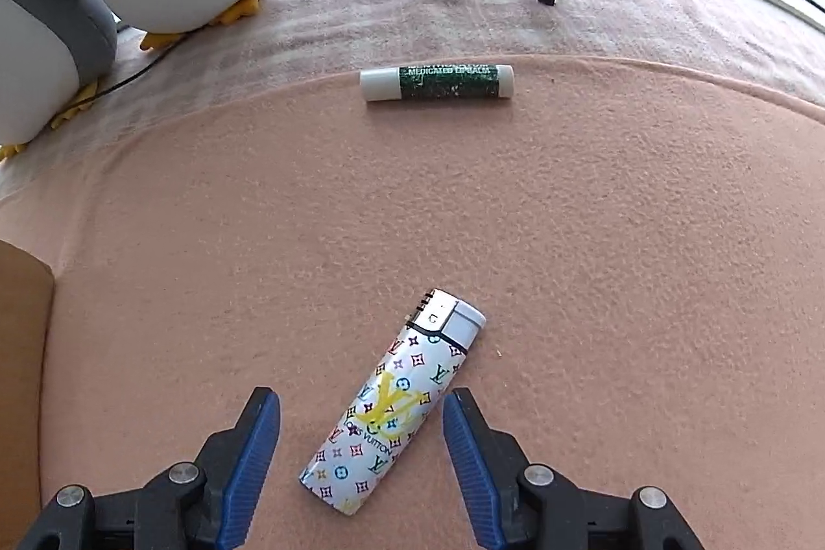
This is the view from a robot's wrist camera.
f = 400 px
From the image, the width of the patterned lighter is estimated at two centimetres.
When the patterned lighter and the green lip-balm tube are compared by camera distance, the farther is the green lip-balm tube.
The estimated distance from the patterned lighter located at x=391, y=401 to the pink felt mat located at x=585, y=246 is nine centimetres.
